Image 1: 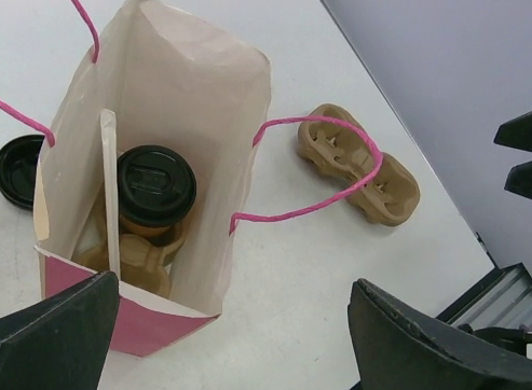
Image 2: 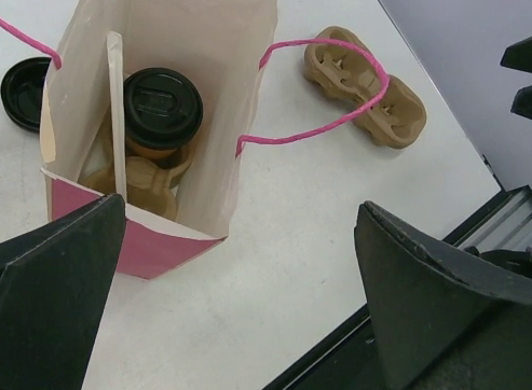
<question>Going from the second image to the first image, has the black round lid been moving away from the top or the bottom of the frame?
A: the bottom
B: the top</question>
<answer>B</answer>
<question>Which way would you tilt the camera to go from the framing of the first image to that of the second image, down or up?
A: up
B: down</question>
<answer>B</answer>
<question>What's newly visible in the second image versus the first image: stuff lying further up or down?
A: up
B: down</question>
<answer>B</answer>
